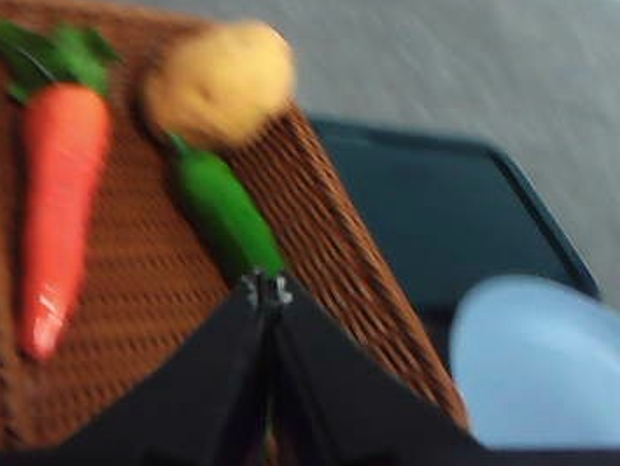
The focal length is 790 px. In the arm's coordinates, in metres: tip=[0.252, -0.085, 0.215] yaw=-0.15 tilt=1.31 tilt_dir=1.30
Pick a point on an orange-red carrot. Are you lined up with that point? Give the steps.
Orange-red carrot: at (58, 209)
Going straight down, the gripper lands: below the picture
Offset right in the picture ≈ -0.029 m
Offset up in the picture ≈ 0.165 m
Picture right, in the arm's axes = (cos(yaw), sin(yaw)) = (cos(-0.15), sin(-0.15)) = (0.989, -0.149)
Picture up, in the arm's axes = (-sin(yaw), cos(yaw)) = (0.149, 0.989)
Move = offset right × picture right + offset up × picture up = -0.029 × (0.989, -0.149) + 0.165 × (0.149, 0.989) = (-0.004, 0.168) m
Target = tip + move = (0.252, -0.085) + (-0.004, 0.168) = (0.248, 0.083) m
Length of the move = √((-0.004)² + 0.168²) = 0.168 m
Lined up (within 0.02 m)? 0.168 ≥ 0.02, so no
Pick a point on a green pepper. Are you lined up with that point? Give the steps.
Green pepper: at (223, 209)
Going straight down, the gripper lands: below the picture
Offset right in the picture ≈ 0.046 m
Offset up in the picture ≈ 0.202 m
Picture right, in the arm's axes = (cos(yaw), sin(yaw)) = (cos(-0.15), sin(-0.15)) = (0.989, -0.149)
Picture up, in the arm's axes = (-sin(yaw), cos(yaw)) = (0.149, 0.989)
Move = offset right × picture right + offset up × picture up = 0.046 × (0.989, -0.149) + 0.202 × (0.149, 0.989) = (0.076, 0.193) m
Target = tip + move = (0.252, -0.085) + (0.076, 0.193) = (0.328, 0.108) m
Length of the move = √(0.076² + 0.193²) = 0.207 m
Lined up (within 0.02 m)? 0.207 ≥ 0.02, so no
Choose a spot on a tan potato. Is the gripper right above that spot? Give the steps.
Tan potato: at (218, 83)
Going straight down, the gripper lands: below the picture
Offset right in the picture ≈ 0.026 m
Offset up in the picture ≈ 0.254 m
Picture right, in the arm's axes = (cos(yaw), sin(yaw)) = (cos(-0.15), sin(-0.15)) = (0.989, -0.149)
Picture up, in the arm's axes = (-sin(yaw), cos(yaw)) = (0.149, 0.989)
Move = offset right × picture right + offset up × picture up = 0.026 × (0.989, -0.149) + 0.254 × (0.149, 0.989) = (0.064, 0.247) m
Target = tip + move = (0.252, -0.085) + (0.064, 0.247) = (0.316, 0.162) m
Length of the move = √(0.064² + 0.247²) = 0.255 m
Lined up (within 0.02 m)? 0.255 ≥ 0.02, so no
